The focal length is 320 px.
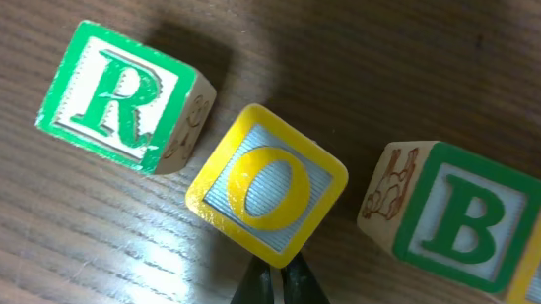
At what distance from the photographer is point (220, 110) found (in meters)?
0.104

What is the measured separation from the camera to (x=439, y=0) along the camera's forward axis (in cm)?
10.5

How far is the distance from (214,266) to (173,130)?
0.172ft

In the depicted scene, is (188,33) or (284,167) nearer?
(284,167)

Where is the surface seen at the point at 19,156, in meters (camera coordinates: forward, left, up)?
(0.104, 0.082, -0.002)

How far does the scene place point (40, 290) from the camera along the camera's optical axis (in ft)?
0.343

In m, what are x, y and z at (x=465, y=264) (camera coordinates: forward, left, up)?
(0.076, -0.047, -0.027)

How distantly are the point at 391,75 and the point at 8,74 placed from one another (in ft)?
0.409

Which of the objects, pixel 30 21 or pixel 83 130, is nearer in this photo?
pixel 83 130

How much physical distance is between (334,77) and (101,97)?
69 mm

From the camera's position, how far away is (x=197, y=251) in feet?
0.345

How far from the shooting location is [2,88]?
10.3 cm

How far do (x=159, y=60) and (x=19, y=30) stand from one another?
65mm

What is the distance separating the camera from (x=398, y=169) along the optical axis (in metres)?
0.088

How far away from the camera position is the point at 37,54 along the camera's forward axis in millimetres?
103

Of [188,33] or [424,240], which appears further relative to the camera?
[188,33]

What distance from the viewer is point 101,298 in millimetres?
105

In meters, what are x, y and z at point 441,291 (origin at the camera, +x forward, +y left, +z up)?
(0.107, -0.058, -0.048)

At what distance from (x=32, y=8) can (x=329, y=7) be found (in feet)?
0.314

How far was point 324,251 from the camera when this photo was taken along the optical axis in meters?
0.106

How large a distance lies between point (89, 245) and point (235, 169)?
0.214ft
